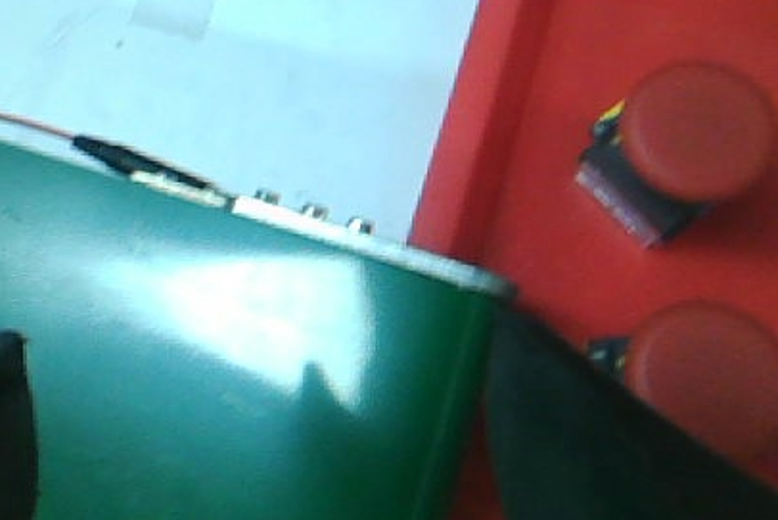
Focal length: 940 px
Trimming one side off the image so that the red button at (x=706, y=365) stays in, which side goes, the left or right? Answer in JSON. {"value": "left"}
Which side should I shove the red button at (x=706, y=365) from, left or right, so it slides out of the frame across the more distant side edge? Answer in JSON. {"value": "right"}
